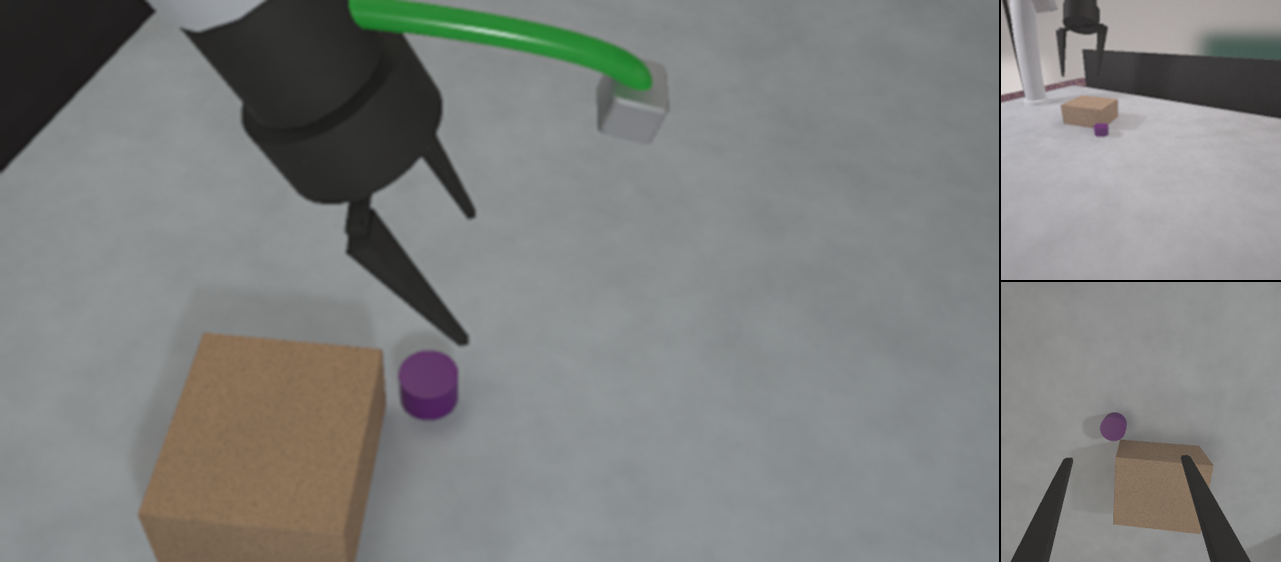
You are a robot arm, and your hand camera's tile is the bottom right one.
> So how far away from us is the box at (1156, 485) in this picture? In millimetres, please. Roughly is fine.
251
> How much further along its pointing direction must the tool tip go to reach the level of the cylinder at (1113, 426)? In millimetres, please. Roughly is fine.
112
> which way to nudge the arm for the cylinder at (1113, 426), left or right
left
> How much lateral travel brings the tool tip in line with the box at (1156, 485)? In millimetres, please. Roughly is fine.
44 to the right
